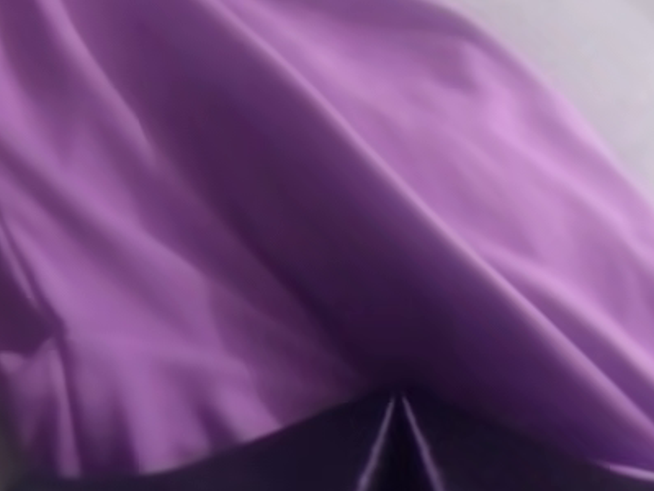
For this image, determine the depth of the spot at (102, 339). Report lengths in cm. 10.9 cm
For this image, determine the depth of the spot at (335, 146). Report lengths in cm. 11.6 cm
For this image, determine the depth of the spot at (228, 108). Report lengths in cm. 12.8 cm
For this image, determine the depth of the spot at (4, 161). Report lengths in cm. 12.5 cm
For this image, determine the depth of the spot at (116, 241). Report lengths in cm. 12.0 cm
